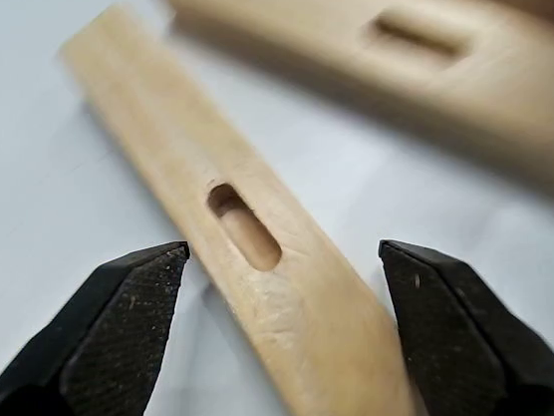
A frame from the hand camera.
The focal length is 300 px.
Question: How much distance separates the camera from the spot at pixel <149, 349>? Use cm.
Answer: Approximately 7.2 centimetres.

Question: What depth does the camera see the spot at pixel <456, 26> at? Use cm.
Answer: I'd estimate 11.5 centimetres.

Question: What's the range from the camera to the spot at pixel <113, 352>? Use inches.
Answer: Somewhere near 2.3 inches.

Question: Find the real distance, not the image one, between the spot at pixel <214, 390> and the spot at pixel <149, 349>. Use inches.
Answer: Best guess: 1.5 inches.

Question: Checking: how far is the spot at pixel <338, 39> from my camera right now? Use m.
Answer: 0.123 metres.

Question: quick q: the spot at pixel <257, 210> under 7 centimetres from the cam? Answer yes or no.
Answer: No.

